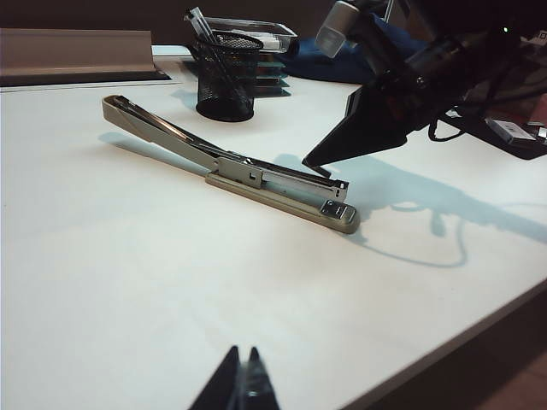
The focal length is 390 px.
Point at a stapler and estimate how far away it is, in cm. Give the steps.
Location: (310, 196)
Opposite edges: (103, 116), (358, 213)
Size in pixels = √((358 - 103)² + (213 - 116)²) = 273 px
Real size ≈ 27.9 cm
Distance = focal length × real size / size in pixels = 390 × 27.9 / 273 = 39.9 cm
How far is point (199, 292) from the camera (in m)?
0.28
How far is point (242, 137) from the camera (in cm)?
50.0
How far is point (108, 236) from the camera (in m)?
0.31
